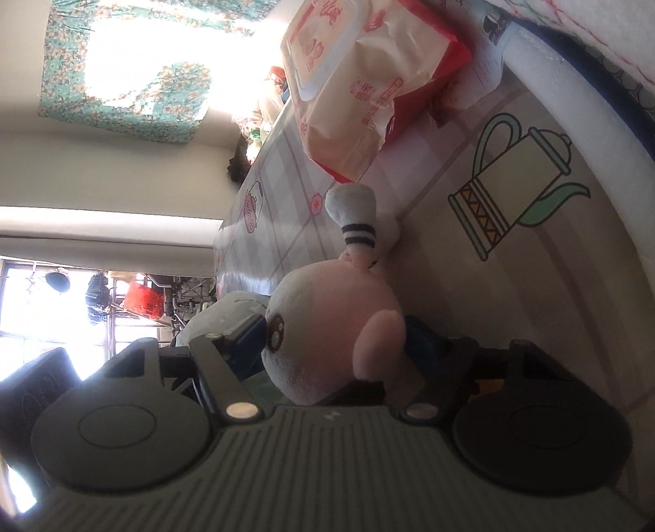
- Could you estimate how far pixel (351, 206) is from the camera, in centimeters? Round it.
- 12 cm.
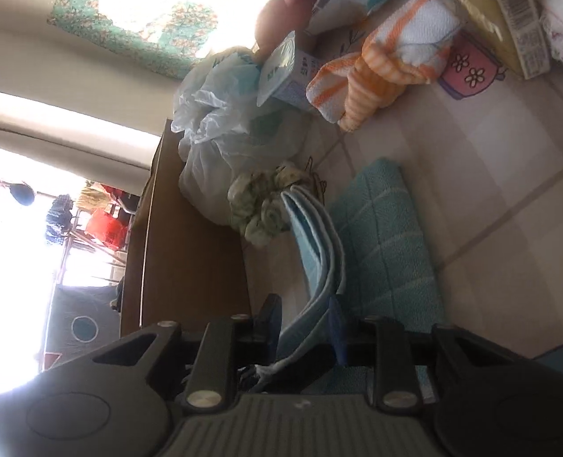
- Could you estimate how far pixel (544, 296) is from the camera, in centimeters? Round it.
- 11 cm.
